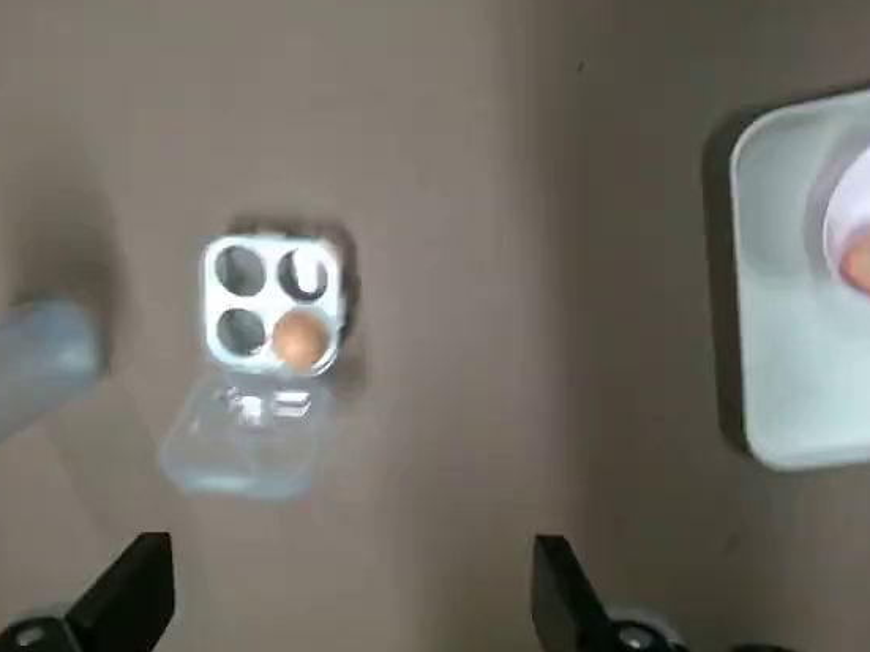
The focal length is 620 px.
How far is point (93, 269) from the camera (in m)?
0.496
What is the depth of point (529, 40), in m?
0.418
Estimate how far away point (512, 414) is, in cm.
49.6
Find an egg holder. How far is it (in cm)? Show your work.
Location: (258, 277)
Edge pixels: (202, 305), (345, 305)
Size in the image = 345 - 202 = 143 px
Real size ≈ 11.1 cm
Distance = focal length × real size / size in the image = 620 × 11.1 / 143 = 48.1 cm
